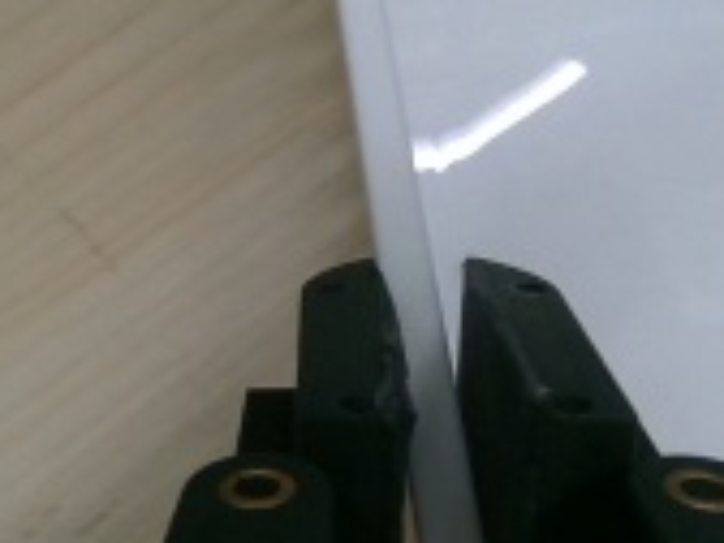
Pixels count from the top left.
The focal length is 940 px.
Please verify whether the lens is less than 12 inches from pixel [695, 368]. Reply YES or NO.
YES
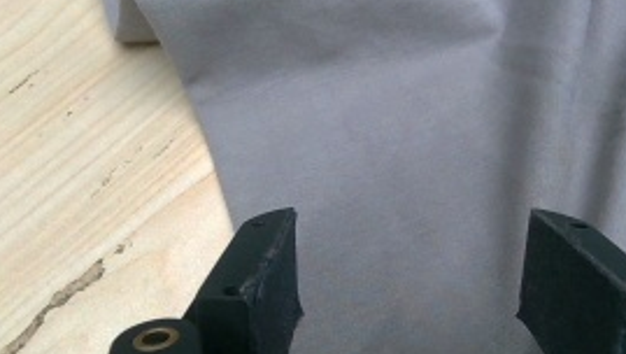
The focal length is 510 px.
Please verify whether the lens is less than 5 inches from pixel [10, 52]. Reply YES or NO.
NO
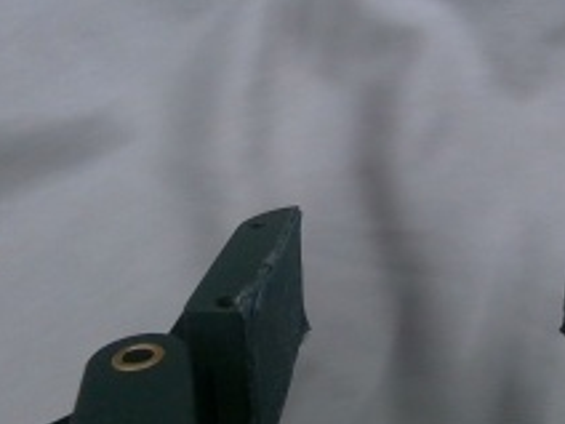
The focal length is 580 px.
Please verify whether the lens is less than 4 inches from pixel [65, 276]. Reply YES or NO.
NO
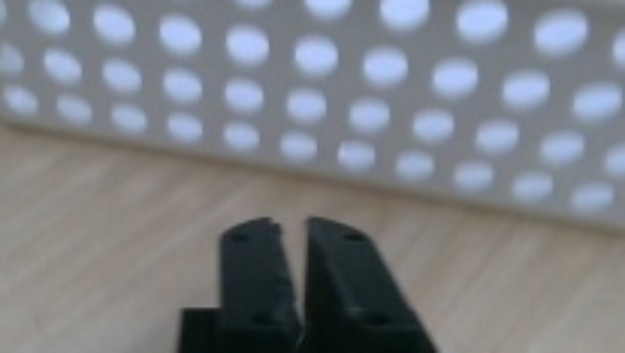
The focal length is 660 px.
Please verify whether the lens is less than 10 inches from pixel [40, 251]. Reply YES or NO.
YES
